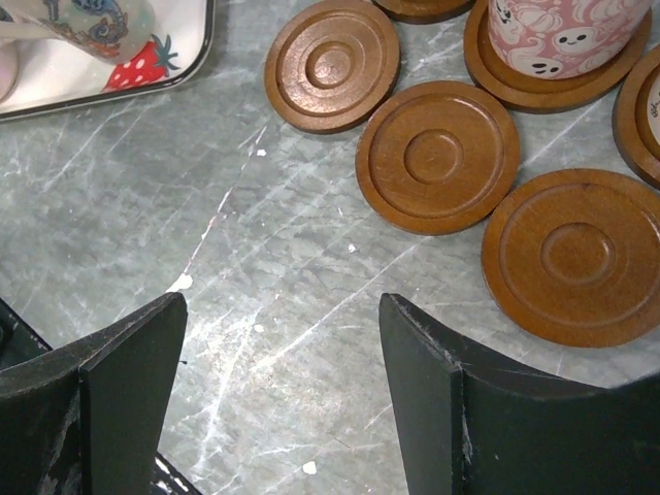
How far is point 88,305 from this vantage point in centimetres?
39.8

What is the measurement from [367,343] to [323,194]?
116 mm

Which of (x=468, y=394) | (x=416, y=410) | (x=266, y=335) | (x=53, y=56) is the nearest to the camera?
(x=468, y=394)

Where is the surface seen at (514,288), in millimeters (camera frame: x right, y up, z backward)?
(115, -26, -289)

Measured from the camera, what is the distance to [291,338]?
337mm

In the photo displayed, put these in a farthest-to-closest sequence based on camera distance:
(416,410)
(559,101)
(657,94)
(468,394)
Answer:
(559,101) > (657,94) > (416,410) > (468,394)

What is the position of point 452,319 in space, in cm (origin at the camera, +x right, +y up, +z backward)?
(8.1, -4.8, -30.6)

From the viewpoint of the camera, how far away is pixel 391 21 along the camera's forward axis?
1.130 feet

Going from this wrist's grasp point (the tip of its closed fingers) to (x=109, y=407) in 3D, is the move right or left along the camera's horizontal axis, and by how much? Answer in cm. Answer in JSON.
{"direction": "left", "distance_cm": 2.9}

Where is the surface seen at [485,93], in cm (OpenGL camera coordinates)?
(10.5, 10.5, -31.0)

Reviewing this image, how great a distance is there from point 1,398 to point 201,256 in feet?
1.04

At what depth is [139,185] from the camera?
400 mm

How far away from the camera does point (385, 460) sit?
306 mm

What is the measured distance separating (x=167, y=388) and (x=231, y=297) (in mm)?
232

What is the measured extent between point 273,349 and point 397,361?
0.23m

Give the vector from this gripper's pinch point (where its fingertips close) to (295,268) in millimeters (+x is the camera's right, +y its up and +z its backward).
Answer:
(-11, 2, -195)

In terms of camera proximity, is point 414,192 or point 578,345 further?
point 414,192

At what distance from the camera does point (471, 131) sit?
31.0cm

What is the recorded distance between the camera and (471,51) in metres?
0.32

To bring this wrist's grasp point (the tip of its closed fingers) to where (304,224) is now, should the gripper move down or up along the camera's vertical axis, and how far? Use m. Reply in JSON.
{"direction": "up", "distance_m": 0.036}

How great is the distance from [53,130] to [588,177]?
1.579 ft

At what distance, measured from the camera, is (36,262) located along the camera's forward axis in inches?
16.75

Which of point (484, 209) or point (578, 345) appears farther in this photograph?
point (484, 209)

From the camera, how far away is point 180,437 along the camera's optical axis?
352 millimetres

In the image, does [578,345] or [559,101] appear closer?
[578,345]

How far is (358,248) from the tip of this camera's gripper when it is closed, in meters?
0.19

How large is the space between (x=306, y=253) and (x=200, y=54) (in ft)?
0.65
